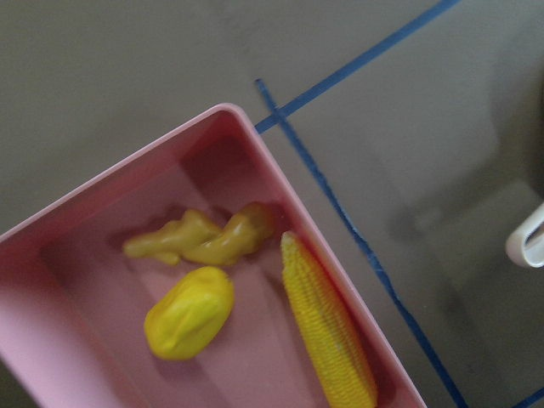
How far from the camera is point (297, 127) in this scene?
14.61 inches

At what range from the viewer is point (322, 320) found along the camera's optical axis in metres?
0.329

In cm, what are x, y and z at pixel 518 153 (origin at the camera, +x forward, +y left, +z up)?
(38.6, -24.0, 5.2)

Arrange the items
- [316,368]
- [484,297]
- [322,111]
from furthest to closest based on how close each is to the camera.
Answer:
[484,297] → [322,111] → [316,368]

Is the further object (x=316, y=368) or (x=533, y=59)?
(x=533, y=59)

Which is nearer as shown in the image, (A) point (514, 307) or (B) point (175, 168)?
(B) point (175, 168)

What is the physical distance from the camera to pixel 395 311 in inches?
15.86

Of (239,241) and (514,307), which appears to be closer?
(239,241)

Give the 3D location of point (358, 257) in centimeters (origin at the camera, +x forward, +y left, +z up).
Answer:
(39.2, -8.5, -5.1)

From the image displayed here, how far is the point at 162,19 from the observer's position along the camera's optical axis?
0.352 metres

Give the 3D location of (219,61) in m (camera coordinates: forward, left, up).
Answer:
(0.360, 0.048, 0.132)

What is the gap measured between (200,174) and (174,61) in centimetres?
10.4

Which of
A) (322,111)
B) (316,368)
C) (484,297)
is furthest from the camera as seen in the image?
(484,297)

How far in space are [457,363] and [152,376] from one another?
0.315 m

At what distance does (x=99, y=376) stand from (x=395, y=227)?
0.309 metres

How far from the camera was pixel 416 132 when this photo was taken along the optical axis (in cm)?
37.8

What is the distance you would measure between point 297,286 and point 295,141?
0.135m

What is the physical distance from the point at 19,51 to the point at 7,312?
0.742ft

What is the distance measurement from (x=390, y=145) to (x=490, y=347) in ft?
0.790

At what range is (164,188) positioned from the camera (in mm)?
367

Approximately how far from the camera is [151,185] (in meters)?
0.367

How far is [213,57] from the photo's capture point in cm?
35.9

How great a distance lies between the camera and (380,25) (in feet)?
1.189
